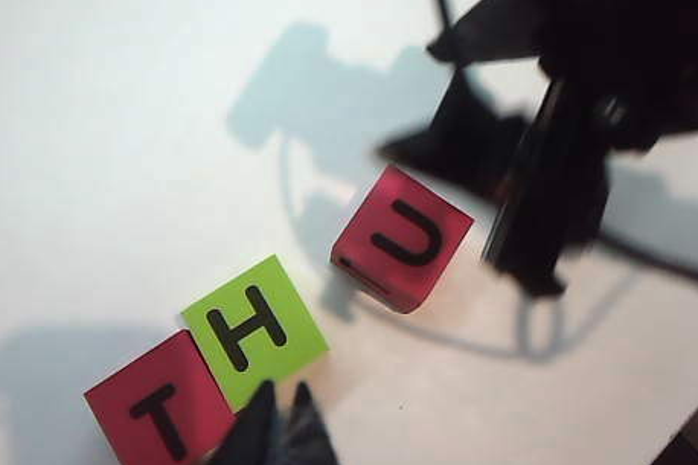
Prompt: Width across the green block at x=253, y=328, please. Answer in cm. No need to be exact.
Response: approximately 5 centimetres

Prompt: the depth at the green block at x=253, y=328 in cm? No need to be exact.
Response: approximately 32 centimetres

